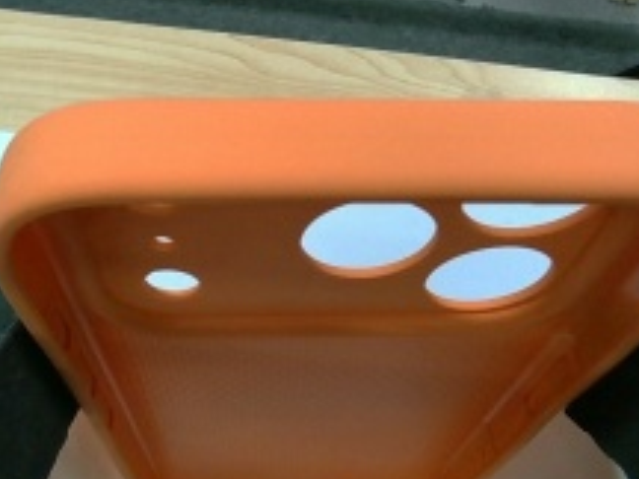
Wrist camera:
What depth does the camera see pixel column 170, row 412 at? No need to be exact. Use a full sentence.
The camera sees pixel column 170, row 412 at a depth of 10 cm.

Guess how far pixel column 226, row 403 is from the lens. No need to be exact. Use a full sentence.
Pixel column 226, row 403 lies at roughly 10 cm from the camera.

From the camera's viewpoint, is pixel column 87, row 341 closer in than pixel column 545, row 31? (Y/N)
Y

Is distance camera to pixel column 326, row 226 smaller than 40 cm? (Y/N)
Y

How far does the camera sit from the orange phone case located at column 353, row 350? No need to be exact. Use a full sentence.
The z-distance from the camera to the orange phone case located at column 353, row 350 is 9 cm.

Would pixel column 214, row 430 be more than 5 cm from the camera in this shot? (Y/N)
Y

